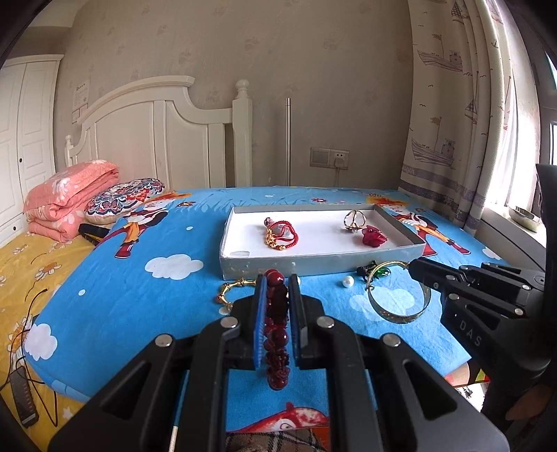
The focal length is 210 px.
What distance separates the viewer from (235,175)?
3.028 feet

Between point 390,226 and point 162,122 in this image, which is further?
point 162,122

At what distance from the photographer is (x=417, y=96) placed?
54.5cm

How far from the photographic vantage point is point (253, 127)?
0.890 meters

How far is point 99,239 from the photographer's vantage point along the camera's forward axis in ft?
1.852

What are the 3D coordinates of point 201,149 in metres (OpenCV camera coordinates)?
(-0.354, -0.370, 0.907)

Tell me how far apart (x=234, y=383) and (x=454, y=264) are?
0.359 m

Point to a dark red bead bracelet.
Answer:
(277, 327)

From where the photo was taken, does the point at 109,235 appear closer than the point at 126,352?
No

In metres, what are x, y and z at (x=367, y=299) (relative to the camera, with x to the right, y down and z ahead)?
(0.101, 0.080, 0.219)

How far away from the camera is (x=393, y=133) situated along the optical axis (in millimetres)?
814

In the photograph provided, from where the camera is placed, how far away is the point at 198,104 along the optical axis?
0.862 m

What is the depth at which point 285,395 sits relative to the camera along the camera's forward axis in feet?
0.409

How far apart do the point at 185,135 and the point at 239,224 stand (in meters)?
0.775

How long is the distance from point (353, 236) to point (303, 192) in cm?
26.9

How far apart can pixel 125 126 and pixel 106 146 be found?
0.219 metres

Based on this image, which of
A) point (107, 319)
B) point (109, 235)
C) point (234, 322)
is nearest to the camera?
point (234, 322)

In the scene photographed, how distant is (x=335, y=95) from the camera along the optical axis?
2.581 feet
